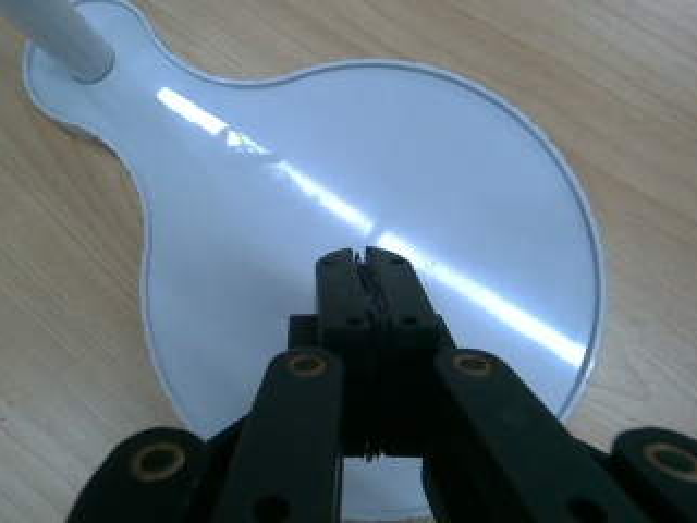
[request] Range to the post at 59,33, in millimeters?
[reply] approx. 163 millimeters
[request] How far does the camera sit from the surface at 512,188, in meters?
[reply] approx. 0.178 meters
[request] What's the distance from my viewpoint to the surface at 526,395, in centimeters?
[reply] approx. 6.7 centimeters
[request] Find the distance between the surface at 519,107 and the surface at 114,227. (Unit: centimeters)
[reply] approx. 17.3 centimeters
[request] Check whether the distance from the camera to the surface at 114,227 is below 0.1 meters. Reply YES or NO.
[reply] NO
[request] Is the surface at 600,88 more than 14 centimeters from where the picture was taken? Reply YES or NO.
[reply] YES
